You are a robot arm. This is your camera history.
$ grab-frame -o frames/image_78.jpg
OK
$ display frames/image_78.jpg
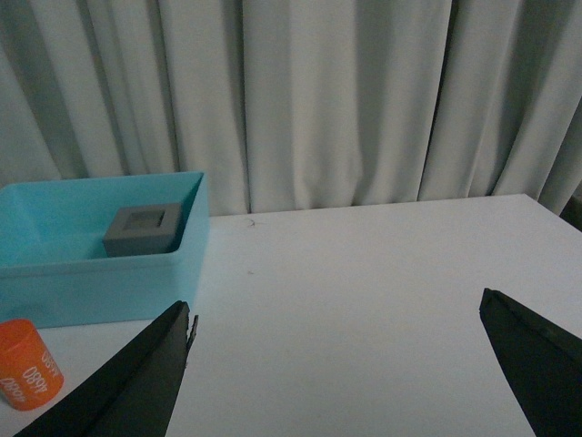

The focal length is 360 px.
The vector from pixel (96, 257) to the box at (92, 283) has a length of 0.18 metres.
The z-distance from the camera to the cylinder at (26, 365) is 0.34 metres.
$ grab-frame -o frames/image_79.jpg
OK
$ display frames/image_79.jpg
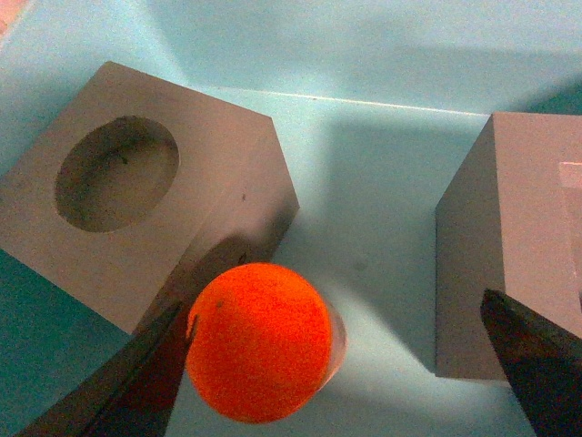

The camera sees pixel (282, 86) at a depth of 0.25 metres.
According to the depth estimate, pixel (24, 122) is 0.16 metres from the camera.
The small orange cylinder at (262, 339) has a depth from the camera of 0.11 metres.
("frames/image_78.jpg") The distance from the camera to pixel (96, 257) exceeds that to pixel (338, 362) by 0.18 metres.
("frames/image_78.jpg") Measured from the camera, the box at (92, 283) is 0.42 metres away.
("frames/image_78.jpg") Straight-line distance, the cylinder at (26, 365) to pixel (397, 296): 0.42 metres.
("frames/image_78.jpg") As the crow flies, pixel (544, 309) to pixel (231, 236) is 0.47 metres.
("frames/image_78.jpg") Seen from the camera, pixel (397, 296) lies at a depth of 0.49 metres.
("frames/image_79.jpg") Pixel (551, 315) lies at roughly 0.10 metres from the camera.
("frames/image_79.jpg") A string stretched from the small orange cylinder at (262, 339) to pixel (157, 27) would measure 0.20 metres.
